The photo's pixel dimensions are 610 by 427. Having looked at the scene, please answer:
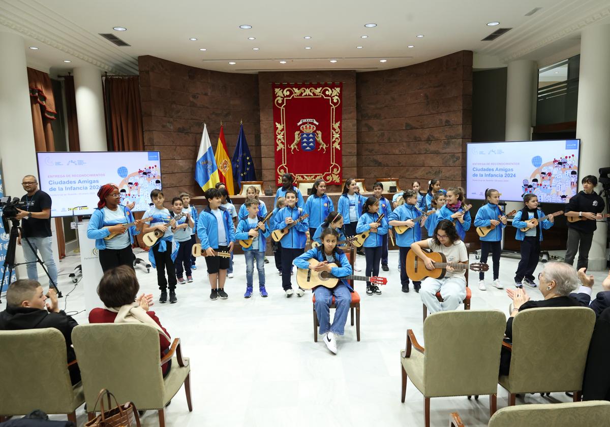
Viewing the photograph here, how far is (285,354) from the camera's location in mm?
3934

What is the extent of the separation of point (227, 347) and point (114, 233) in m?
1.77

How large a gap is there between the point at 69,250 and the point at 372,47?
25.2ft

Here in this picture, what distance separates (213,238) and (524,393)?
12.6 feet

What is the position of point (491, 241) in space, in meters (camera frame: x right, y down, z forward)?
(2.61, 0.39, 5.81)

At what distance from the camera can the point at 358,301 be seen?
412cm

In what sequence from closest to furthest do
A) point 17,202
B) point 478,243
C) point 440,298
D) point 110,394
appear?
point 110,394 < point 440,298 < point 17,202 < point 478,243

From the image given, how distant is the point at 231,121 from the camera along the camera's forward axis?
10383 millimetres

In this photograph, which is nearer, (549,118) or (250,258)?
(250,258)

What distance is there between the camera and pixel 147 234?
17.4 ft

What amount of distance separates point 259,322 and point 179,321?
0.95m

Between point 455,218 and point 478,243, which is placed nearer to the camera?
point 455,218

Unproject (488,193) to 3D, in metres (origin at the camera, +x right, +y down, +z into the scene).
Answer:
(2.53, -0.27, 5.72)

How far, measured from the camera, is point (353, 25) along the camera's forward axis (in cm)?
676

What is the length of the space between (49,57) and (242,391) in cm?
749

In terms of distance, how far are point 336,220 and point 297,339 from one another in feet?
5.03

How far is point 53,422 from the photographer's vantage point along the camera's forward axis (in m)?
1.99

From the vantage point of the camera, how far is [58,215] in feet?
21.0

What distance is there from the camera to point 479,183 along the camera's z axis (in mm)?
7867

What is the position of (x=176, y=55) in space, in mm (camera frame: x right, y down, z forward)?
(-2591, -3201, 8383)

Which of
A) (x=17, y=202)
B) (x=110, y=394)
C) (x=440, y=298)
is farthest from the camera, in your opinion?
(x=17, y=202)

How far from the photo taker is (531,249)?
5.68 metres

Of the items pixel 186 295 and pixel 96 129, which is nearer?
pixel 186 295
